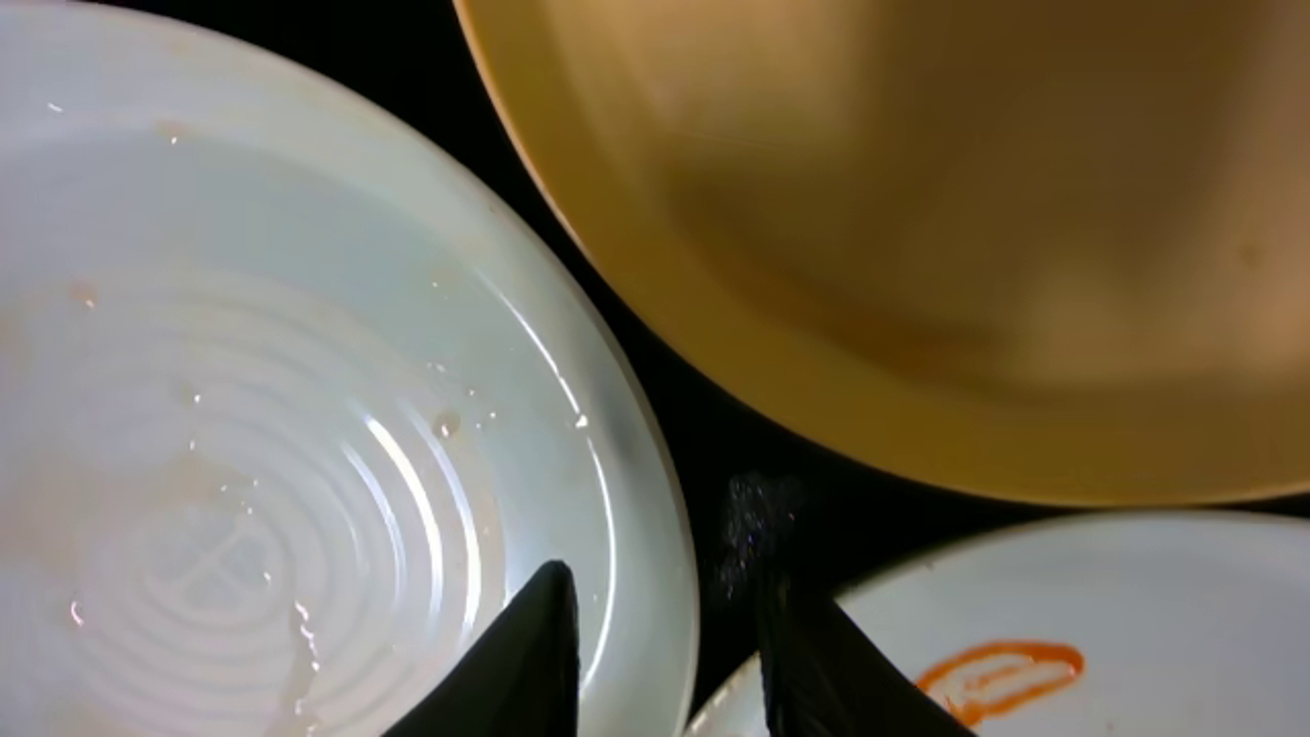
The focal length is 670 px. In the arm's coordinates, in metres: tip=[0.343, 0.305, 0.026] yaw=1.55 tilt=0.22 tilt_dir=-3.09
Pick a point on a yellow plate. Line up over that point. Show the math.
Yellow plate: pixel (924, 226)
Going straight down, the gripper lands at: (651, 529)
Gap right in the picture ≈ 0.044 m
Gap up in the picture ≈ 0.054 m
Picture right, in the arm's axes = (cos(yaw), sin(yaw)) = (cos(1.55), sin(1.55)) = (0.021, 1.000)
Picture up, in the arm's axes = (-sin(yaw), cos(yaw)) = (-1.000, 0.021)
Move = gap right · picture right + gap up · picture up = 0.044 · (0.021, 1.000) + 0.054 · (-1.000, 0.021) = (-0.053, 0.045) m
Goal = tip + move = (0.343, 0.305) + (-0.053, 0.045) = (0.290, 0.350) m
Length of the move = √((-0.053)² + 0.045²) = 0.070 m
Lined up before the move (within 0.02 m)? 0.070 ≥ 0.02, so no
